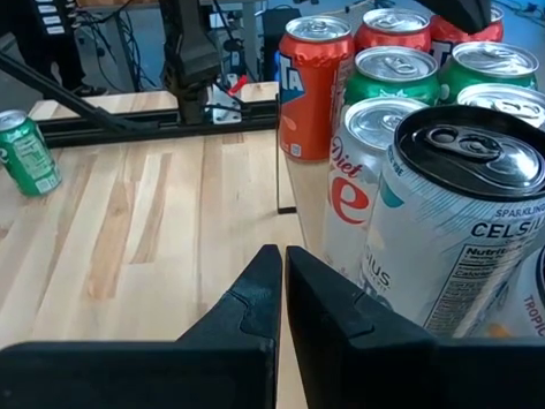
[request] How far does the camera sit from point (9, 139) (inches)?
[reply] 19.2 in
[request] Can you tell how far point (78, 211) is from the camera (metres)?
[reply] 0.539 m
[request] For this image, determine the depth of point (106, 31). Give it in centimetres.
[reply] 159.6 cm
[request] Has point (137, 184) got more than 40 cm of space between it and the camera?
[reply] yep
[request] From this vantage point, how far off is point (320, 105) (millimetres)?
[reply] 327 mm
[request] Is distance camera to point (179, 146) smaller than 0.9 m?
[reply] yep
